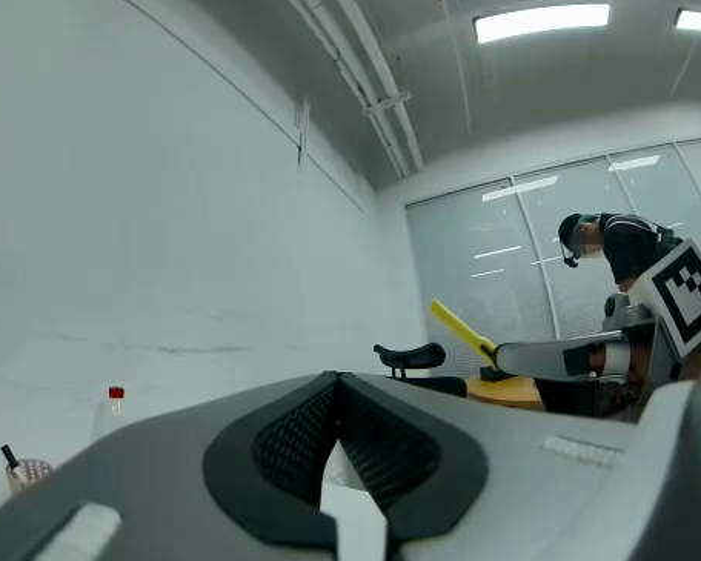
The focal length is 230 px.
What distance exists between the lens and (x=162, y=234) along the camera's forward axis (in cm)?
49.0

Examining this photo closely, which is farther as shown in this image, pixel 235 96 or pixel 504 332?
pixel 504 332

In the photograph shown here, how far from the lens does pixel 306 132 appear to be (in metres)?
1.211

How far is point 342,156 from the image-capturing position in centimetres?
170.9

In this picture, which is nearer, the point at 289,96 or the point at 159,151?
the point at 159,151

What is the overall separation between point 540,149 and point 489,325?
5.657ft

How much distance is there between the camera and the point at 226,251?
0.674m

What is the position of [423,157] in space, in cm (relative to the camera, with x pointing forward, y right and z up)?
(219.1, 77.5, 127.2)

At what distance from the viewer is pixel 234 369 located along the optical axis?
62.7 centimetres

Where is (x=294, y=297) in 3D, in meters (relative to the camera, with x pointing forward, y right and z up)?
(0.937, -0.230, -0.071)

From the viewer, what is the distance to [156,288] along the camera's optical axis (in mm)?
463

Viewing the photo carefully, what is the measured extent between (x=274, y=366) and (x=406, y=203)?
1.929 m

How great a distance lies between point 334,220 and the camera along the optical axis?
1.380m

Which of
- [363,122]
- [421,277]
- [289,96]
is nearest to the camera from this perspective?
[289,96]

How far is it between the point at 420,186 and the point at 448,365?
5.398 feet

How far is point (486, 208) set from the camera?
1.855 metres

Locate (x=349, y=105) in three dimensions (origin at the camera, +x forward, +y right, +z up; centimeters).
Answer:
(199.9, 1.4, 177.8)

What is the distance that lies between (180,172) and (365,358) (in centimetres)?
132.3

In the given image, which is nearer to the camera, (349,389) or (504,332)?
(349,389)

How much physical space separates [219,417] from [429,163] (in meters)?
2.569

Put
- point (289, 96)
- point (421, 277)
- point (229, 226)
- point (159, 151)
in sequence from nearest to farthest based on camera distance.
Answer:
point (159, 151) < point (229, 226) < point (289, 96) < point (421, 277)

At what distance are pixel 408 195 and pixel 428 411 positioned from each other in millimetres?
2343

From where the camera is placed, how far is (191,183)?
57.6cm
